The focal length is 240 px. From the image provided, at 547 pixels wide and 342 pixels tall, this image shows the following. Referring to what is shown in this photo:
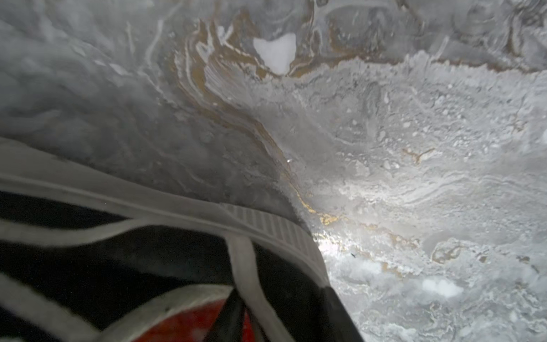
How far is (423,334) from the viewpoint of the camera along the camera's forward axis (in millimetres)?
174

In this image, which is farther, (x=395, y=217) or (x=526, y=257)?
(x=526, y=257)

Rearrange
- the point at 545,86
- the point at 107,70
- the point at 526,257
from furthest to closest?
the point at 526,257 > the point at 545,86 > the point at 107,70

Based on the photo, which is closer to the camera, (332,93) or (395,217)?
(332,93)

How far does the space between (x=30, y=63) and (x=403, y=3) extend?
18.2 centimetres

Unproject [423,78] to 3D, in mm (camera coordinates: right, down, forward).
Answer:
(86, -50, 132)

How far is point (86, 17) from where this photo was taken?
4.31 inches

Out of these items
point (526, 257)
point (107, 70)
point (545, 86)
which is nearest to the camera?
point (107, 70)

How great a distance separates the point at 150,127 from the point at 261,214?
70 mm

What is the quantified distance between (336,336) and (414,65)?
0.132 metres

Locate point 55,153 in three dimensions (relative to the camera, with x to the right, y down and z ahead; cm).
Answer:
(-10.4, -0.8, 12.0)

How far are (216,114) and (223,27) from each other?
3.9 centimetres

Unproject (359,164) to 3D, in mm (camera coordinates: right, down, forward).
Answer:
(51, -3, 139)

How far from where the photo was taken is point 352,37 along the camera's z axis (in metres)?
0.123

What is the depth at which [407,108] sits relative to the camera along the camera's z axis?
0.135 m

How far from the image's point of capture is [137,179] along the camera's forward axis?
12.7 centimetres

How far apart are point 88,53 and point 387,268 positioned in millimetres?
200

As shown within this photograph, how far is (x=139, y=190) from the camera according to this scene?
0.126m

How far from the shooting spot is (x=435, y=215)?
153mm

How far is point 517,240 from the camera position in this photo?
165mm

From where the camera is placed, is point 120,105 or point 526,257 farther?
point 526,257

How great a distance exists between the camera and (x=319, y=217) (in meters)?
0.143

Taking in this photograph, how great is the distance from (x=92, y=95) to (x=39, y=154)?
36mm
